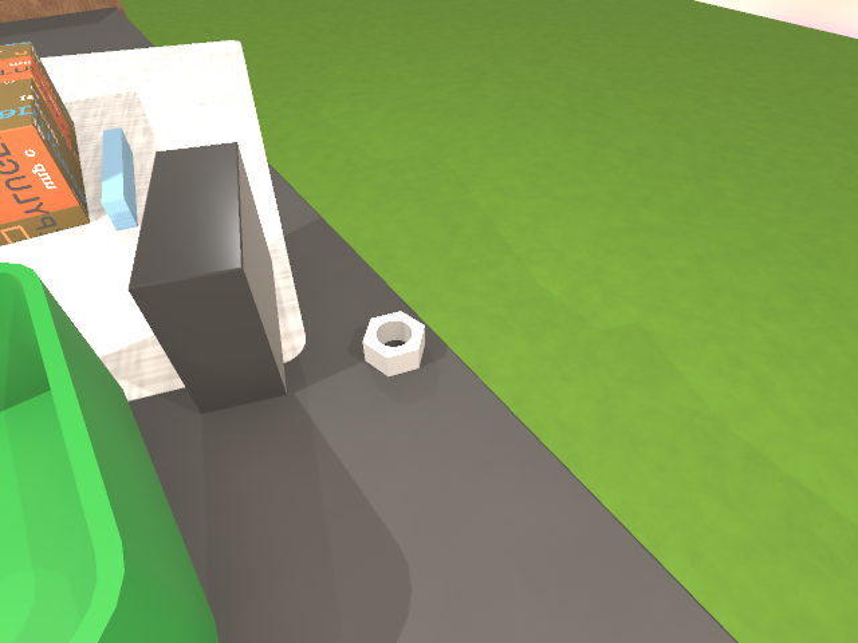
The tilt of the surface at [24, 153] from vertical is 0 deg.
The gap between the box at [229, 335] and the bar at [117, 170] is 91 millimetres.
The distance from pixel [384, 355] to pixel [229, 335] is 80 millimetres.
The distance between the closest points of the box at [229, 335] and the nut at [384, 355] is 46 millimetres.
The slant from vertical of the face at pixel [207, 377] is 0 deg.
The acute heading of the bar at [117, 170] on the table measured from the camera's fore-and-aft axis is 25 deg.
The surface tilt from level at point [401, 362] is 90 deg.
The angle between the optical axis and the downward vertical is 44 deg.
